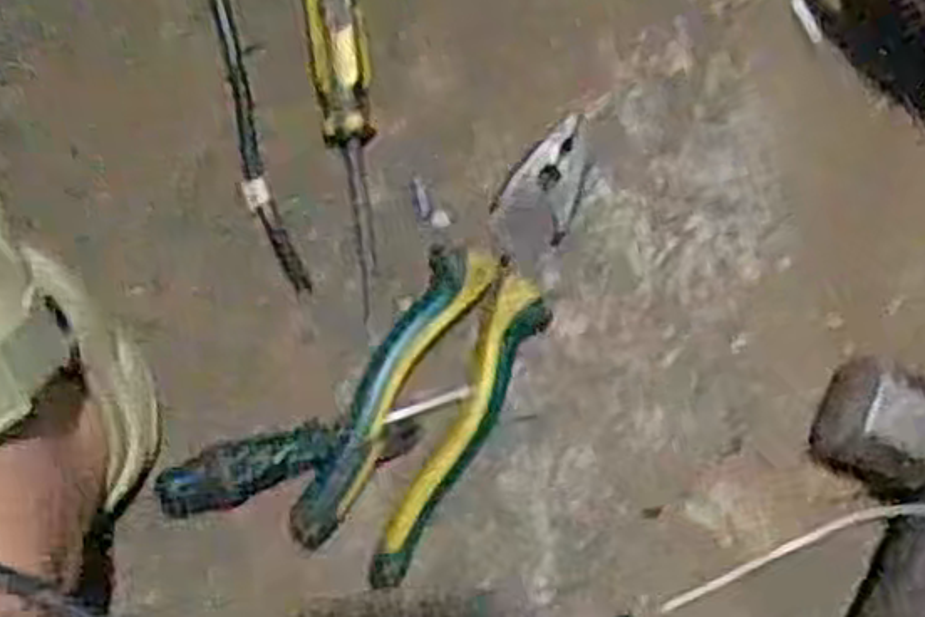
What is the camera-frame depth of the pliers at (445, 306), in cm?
47.6
